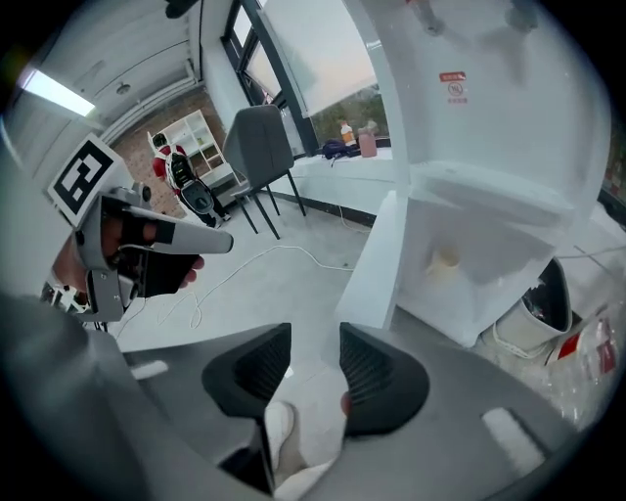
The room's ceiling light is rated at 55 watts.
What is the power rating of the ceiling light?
55 watts
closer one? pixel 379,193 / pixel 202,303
pixel 379,193
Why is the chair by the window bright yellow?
The chair by the window isn't yellow; it's dark grey.
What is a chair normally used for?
A chair is normally used for sitting on.
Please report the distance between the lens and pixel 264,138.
675 mm
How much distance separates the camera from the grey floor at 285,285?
728 mm
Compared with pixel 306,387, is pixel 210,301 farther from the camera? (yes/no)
yes
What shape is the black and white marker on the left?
Square
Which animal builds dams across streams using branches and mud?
Beavers build dams across streams using branches and mud.
